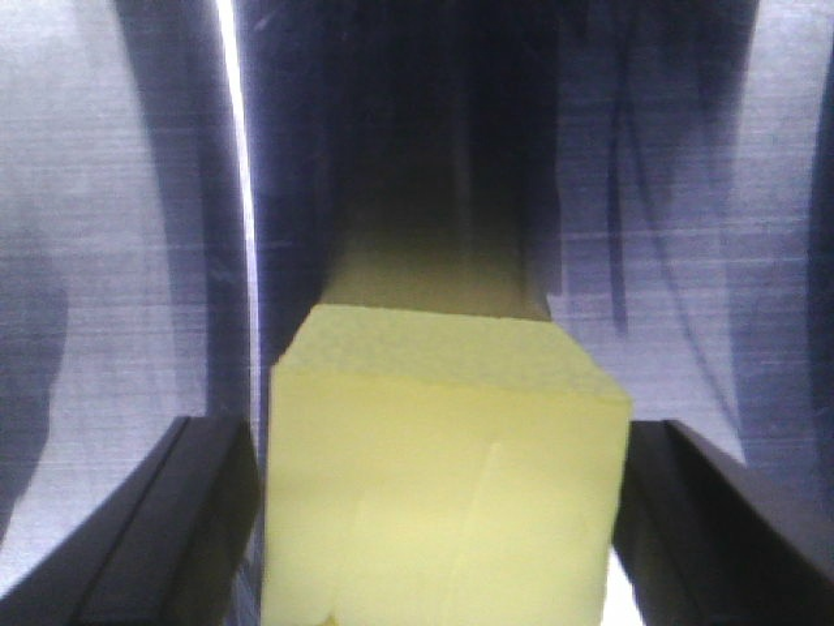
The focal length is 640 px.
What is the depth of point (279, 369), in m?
0.098
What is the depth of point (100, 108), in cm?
14.5
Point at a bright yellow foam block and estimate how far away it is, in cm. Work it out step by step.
Location: (447, 449)
Endpoints: (268, 463), (619, 481)
Size in pixels = √((619 - 268)² + (481 - 463)²) = 351 px
Real size ≈ 5.4 cm
Depth = focal length · real size / size in pixels = 640 · 5.4 / 351 = 9.8 cm
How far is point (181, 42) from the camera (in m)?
0.142
